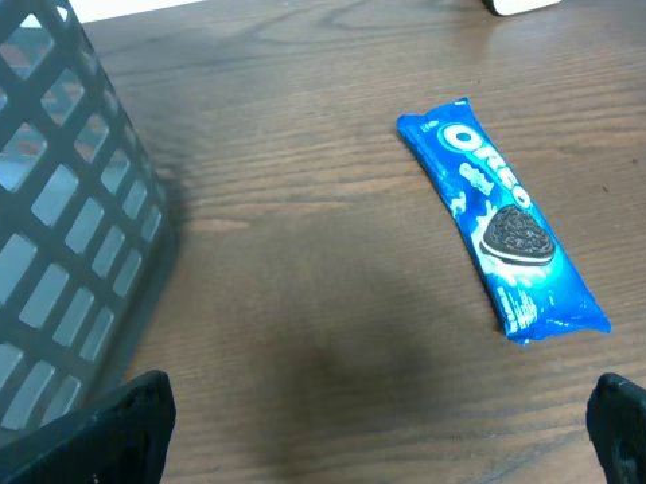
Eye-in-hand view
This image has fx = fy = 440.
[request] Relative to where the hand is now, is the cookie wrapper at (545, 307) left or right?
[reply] Right
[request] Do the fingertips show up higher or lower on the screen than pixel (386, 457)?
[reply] Higher
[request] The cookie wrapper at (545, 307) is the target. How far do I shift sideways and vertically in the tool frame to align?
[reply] Right by 3.7 in, down by 2.6 in
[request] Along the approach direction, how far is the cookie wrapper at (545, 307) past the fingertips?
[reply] 5.1 in
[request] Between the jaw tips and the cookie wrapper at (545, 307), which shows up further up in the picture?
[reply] The cookie wrapper at (545, 307)
